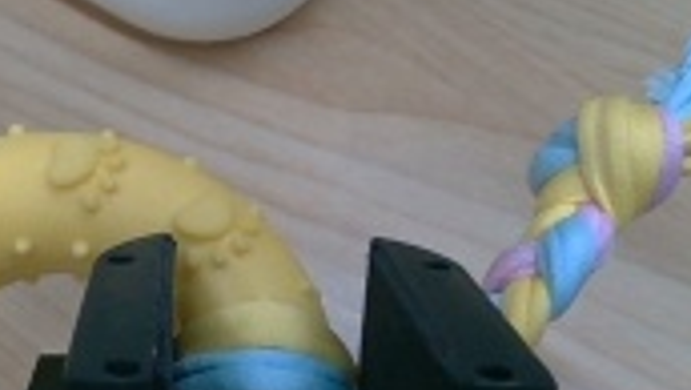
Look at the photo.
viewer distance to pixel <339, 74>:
21.5 centimeters
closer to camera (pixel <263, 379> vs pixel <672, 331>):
Pixel <263, 379>
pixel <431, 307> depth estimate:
8.9 centimeters
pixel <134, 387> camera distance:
7.0 centimeters
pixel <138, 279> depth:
8.9 centimeters
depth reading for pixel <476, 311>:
8.8 centimeters
